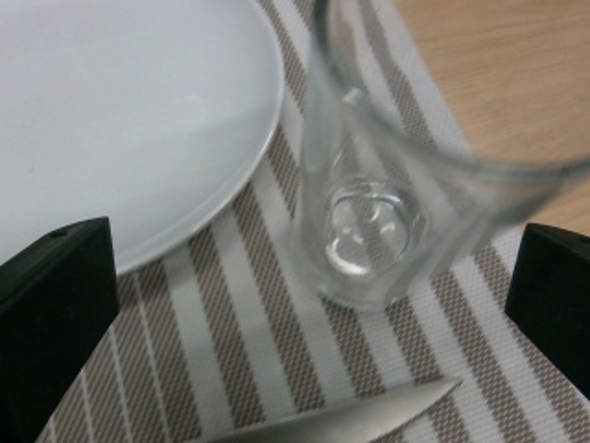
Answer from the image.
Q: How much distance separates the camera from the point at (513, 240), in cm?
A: 17.9 centimetres.
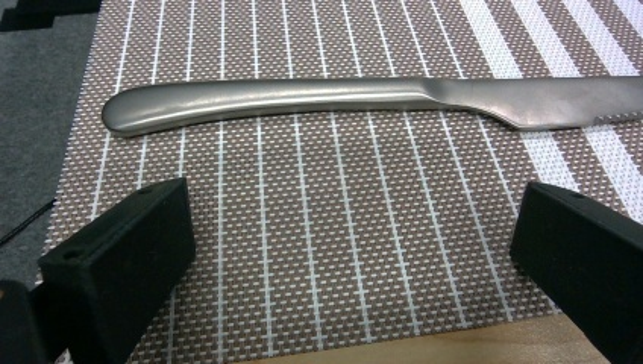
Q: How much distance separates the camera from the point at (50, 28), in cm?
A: 89.1 centimetres.
